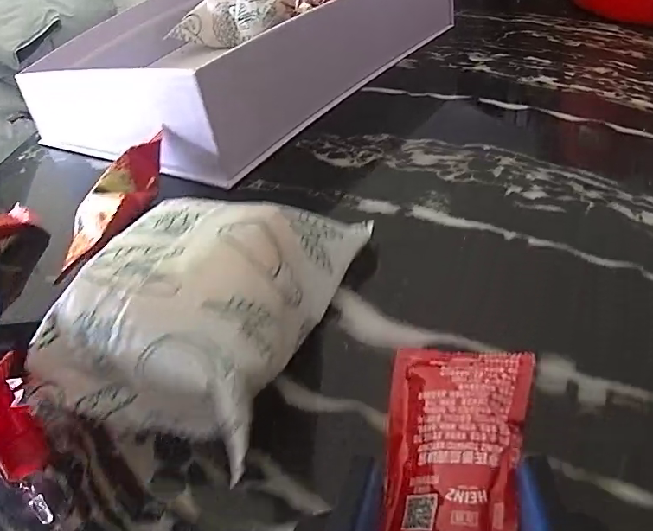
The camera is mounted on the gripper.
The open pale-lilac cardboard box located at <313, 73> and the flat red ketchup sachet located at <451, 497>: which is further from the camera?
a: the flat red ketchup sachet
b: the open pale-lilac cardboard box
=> b: the open pale-lilac cardboard box
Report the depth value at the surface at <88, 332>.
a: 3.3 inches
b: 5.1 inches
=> b: 5.1 inches
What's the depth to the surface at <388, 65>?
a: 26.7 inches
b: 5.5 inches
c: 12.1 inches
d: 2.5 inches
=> c: 12.1 inches
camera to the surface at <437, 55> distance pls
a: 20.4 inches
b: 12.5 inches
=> b: 12.5 inches
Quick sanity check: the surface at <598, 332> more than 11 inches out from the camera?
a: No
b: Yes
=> a: No
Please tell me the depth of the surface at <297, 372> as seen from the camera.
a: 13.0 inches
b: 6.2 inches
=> b: 6.2 inches
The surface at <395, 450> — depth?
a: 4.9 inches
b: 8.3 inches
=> a: 4.9 inches
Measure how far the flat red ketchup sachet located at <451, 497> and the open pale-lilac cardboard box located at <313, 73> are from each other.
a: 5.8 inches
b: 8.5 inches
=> b: 8.5 inches
